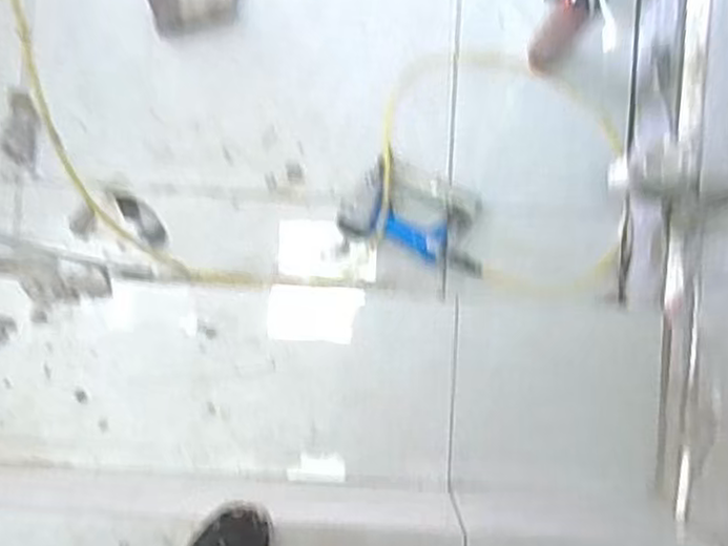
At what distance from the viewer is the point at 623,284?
4.549ft

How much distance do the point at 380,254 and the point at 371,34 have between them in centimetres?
40.6

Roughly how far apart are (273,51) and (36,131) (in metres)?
0.47

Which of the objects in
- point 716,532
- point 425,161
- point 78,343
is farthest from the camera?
point 425,161

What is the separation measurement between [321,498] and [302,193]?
0.60m

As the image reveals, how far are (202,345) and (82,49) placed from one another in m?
0.65

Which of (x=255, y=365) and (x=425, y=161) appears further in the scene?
(x=425, y=161)

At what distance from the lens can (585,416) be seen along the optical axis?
3.973 ft

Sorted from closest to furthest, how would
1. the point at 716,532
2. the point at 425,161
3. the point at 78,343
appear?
the point at 716,532 < the point at 78,343 < the point at 425,161

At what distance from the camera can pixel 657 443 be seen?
116.0 centimetres

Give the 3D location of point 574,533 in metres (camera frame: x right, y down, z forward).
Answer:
(0.266, 0.331, 0.963)

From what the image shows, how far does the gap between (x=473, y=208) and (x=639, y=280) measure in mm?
316

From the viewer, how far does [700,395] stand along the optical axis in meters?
1.06

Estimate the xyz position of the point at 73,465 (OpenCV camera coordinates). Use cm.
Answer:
(-45.2, 30.0, 118.3)

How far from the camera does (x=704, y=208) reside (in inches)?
43.34

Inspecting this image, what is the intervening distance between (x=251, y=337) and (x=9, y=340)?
1.248ft

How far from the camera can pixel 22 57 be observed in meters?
1.43

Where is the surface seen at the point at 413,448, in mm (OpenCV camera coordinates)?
(76, 272, 1178)

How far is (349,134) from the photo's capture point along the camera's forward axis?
4.627 feet

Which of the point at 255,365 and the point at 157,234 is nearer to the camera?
the point at 255,365

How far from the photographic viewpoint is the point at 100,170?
55.76 inches

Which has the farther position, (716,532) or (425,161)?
(425,161)

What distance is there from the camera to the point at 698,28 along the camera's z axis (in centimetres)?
116.1
